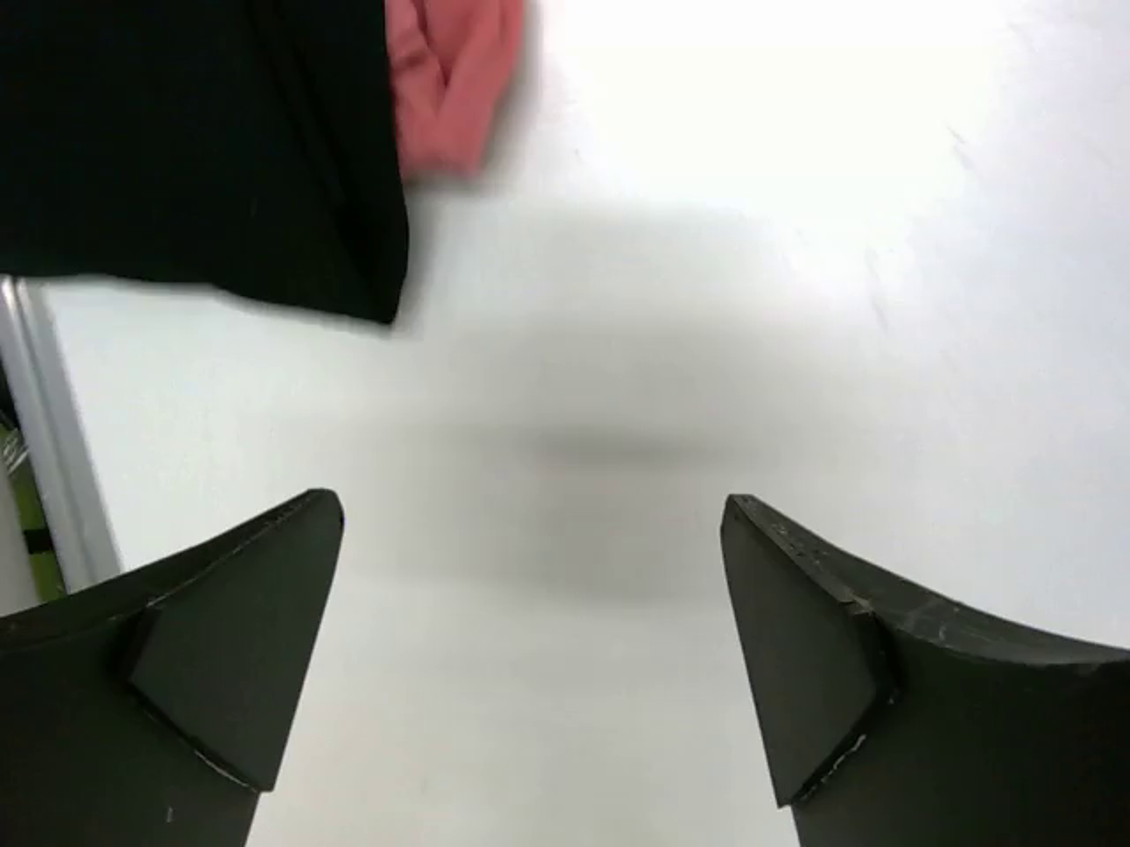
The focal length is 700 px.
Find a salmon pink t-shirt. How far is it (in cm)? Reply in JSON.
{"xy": [452, 80], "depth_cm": 22.9}
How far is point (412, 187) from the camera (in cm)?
28.4
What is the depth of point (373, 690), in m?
0.37
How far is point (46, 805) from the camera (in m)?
0.07
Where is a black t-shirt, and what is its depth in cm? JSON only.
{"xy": [186, 150], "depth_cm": 26.2}
